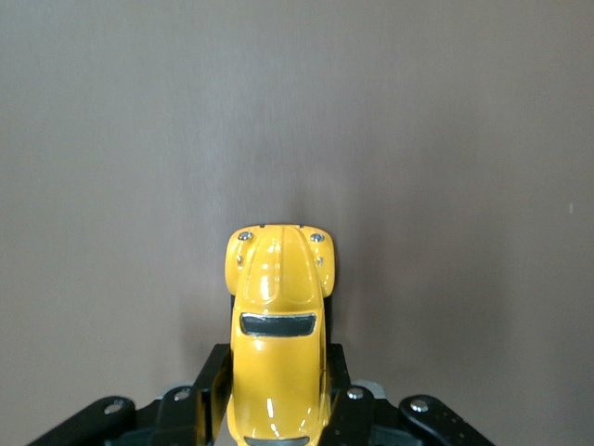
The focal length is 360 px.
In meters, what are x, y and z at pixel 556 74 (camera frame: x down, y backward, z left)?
(-0.070, -0.165, -0.119)

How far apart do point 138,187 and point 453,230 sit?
5.96 inches

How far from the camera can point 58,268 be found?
175 mm

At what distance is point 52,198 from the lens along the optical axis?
17.3 centimetres

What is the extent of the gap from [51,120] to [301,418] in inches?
6.96

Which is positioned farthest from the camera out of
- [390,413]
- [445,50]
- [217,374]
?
[445,50]

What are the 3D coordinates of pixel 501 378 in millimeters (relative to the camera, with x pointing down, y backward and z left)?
(73, -172, -97)

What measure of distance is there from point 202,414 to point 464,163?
0.151 metres

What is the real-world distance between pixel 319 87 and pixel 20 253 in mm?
166

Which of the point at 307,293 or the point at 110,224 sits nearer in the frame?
the point at 307,293

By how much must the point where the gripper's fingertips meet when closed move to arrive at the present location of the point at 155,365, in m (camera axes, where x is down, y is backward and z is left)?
(0.006, -0.011, 0.061)

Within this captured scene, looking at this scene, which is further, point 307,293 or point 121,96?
point 121,96

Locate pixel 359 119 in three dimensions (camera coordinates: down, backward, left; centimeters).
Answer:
(-5.0, -16.8, -2.8)

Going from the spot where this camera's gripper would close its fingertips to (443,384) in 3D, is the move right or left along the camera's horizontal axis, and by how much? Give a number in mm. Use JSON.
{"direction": "right", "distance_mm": 80}

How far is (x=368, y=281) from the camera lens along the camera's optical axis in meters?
0.171

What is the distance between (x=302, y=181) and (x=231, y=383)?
95 millimetres

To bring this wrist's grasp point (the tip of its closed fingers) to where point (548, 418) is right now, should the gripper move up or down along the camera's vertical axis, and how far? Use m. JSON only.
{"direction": "down", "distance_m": 0.030}

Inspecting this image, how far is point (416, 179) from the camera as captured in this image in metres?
0.169

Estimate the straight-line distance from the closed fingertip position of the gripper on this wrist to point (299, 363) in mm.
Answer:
29

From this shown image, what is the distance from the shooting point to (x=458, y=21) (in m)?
0.165

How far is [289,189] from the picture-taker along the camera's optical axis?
0.559 feet

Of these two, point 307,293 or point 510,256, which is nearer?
point 307,293

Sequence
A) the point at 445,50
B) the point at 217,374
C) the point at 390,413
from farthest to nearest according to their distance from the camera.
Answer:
1. the point at 445,50
2. the point at 217,374
3. the point at 390,413

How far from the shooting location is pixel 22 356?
0.580 feet

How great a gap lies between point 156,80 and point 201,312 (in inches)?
4.44

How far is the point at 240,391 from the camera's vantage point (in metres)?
0.140

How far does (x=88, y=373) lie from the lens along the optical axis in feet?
0.579
